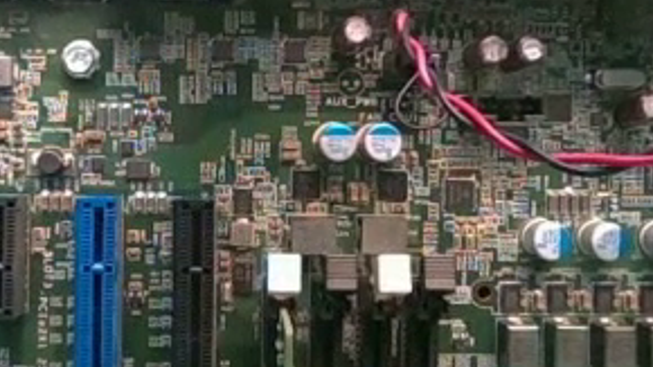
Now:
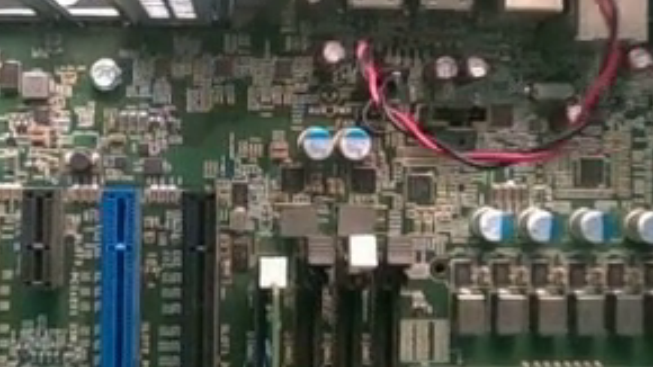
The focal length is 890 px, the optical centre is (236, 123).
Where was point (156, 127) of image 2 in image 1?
[142, 121]
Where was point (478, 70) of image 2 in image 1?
[533, 52]
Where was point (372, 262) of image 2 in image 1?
[405, 285]
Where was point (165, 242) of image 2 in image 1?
[153, 260]
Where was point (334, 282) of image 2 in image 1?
[357, 310]
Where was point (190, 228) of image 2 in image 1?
[182, 244]
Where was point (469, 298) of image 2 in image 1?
[520, 328]
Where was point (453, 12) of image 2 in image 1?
out of view
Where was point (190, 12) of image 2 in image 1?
out of view
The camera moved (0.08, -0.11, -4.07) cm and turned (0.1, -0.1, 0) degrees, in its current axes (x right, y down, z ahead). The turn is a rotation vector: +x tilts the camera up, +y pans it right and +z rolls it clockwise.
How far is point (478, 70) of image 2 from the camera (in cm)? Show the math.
Same point in image 1: (533, 52)
Lens distortion: small
With the camera's turn undone = (533, 52) rotated by (-0.1, 0.1, 0) degrees = (535, 54)
Shift in x = 535 - 478 = 57 px
Pixels from centre = 535 - 236 = 299 px
Depth = (focal length * move right - pixels from centre * move ahead) / shift = (890 * 0.08 - 299 * (-4.07)) / 57 = (71.2 - (-1216.93)) / 57 = 1288.13 / 57 = 22.6 cm
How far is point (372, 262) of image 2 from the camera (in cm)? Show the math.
Same point in image 1: (405, 285)
Lens distortion: small
With the camera's turn undone = (405, 285) rotated by (-0.1, 0.1, 0) degrees = (407, 287)
Shift in x = 407 - 372 = 35 px
Pixels from centre = 407 - 236 = 171 px
Depth = (focal length * move right - pixels from centre * move ahead) / shift = (890 * 0.08 - 171 * (-4.07)) / 35 = (71.2 - (-695.97)) / 35 = 767.17 / 35 = 21.9 cm
